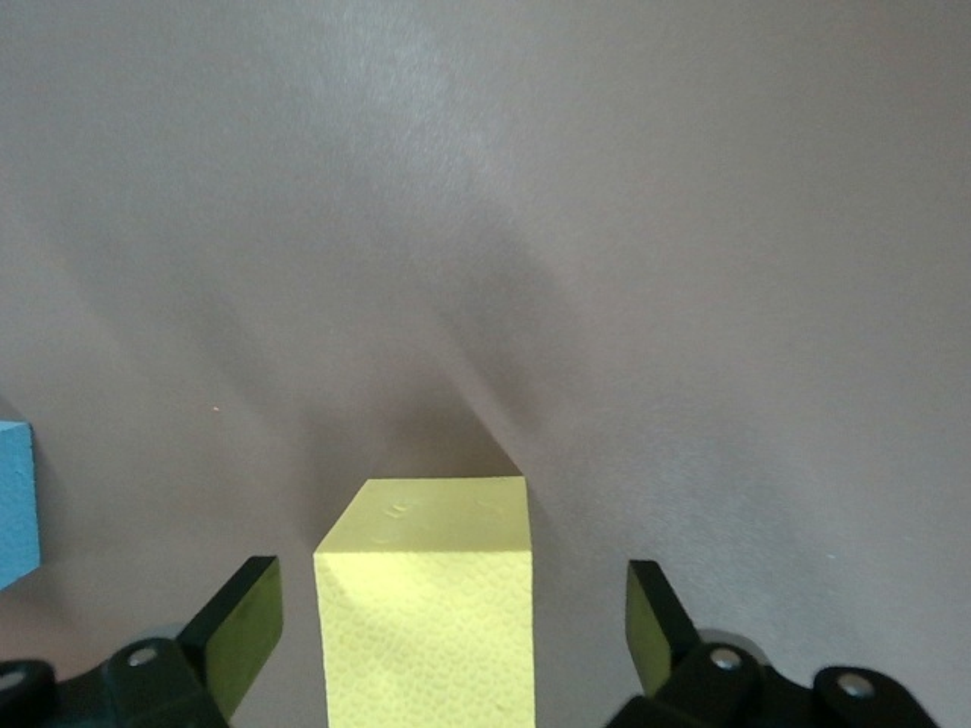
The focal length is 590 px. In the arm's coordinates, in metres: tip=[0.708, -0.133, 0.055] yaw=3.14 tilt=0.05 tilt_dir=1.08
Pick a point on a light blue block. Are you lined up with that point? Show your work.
Light blue block: pixel (18, 499)
Where the gripper would land: (453, 592)
Offset right in the picture: about -0.170 m
Offset up in the picture: about 0.009 m
Picture right, in the arm's axes = (cos(yaw), sin(yaw)) = (cos(3.14), sin(3.14)) = (-1.000, 0.002)
Picture up, in the arm's axes = (-sin(yaw), cos(yaw)) = (-0.002, -1.000)
Move = offset right * picture right + offset up * picture up = -0.170 * (-1.000, 0.002) + 0.009 * (-0.002, -1.000) = (0.170, -0.009) m
Target = tip + move = (0.708, -0.133) + (0.170, -0.009) = (0.878, -0.142) m
Length of the move = sqrt(0.170^2 + (-0.009)^2) = 0.170 m
Lined up (within 0.02 m)? 0.170 >= 0.02, so no
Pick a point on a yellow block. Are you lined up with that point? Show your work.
Yellow block: pixel (422, 567)
Where the gripper would land: (453, 592)
Offset right in the picture: about -0.009 m
Offset up in the picture: about 0.008 m
Picture right, in the arm's axes = (cos(yaw), sin(yaw)) = (cos(3.14), sin(3.14)) = (-1.000, 0.002)
Picture up, in the arm's axes = (-sin(yaw), cos(yaw)) = (-0.002, -1.000)
Move = offset right * picture right + offset up * picture up = -0.009 * (-1.000, 0.002) + 0.008 * (-0.002, -1.000) = (0.009, -0.008) m
Target = tip + move = (0.708, -0.133) + (0.009, -0.008) = (0.717, -0.141) m
Length of the move = sqrt(0.009^2 + (-0.008)^2) = 0.012 m
Lined up (within 0.02 m)? 0.012 < 0.02, so yes
